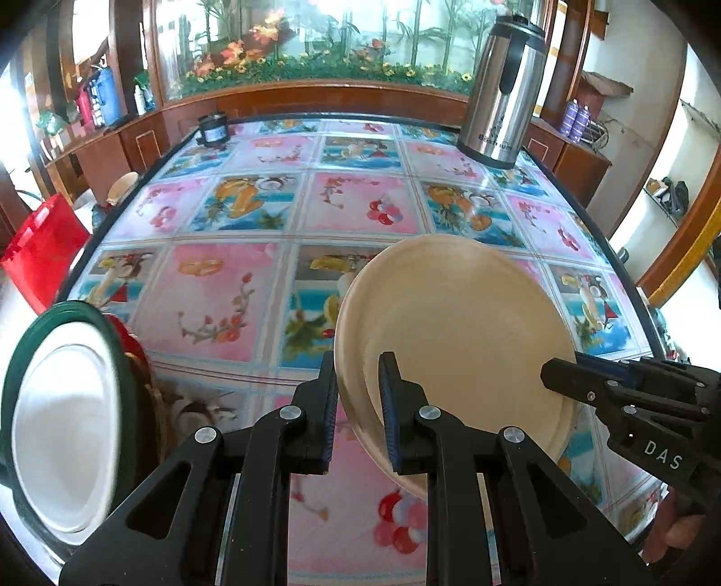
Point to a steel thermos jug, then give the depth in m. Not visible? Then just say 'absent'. <500, 90>, 0.308 m
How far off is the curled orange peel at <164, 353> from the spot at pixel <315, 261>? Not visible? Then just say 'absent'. absent
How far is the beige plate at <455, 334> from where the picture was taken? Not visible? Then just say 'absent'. 0.154 m
